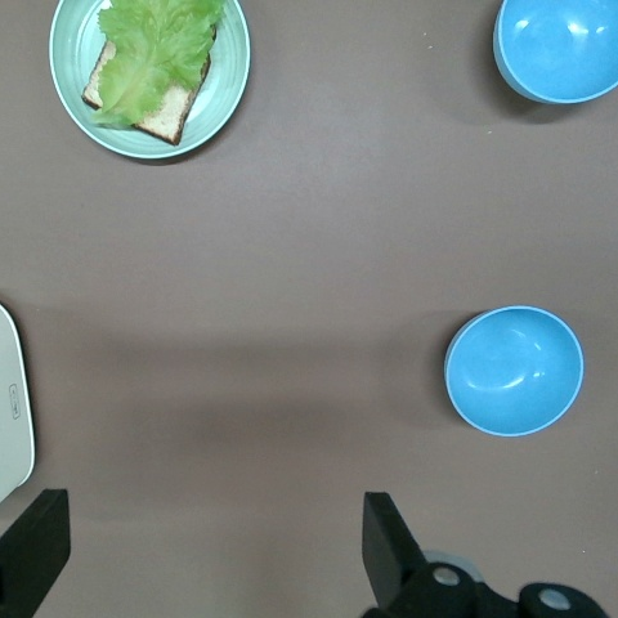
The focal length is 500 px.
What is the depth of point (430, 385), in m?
0.55
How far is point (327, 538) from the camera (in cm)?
59.2
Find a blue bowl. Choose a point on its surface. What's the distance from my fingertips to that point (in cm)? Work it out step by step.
Where the fingertips would meet: at (218, 503), depth ≈ 16.4 cm
Blue bowl: at (516, 357), depth ≈ 53.6 cm
Ahead = object depth − fingertip depth = 53.6 − 16.4 = 37.2 cm
Right of the fingertips ≈ 29.9 cm
Down from the fingertips ≈ -1.6 cm
Distance = √(ahead² + right² + down²) = √(37.2² + 29.9² + (-1.6)²) = 47.8 cm
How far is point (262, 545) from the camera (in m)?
0.60
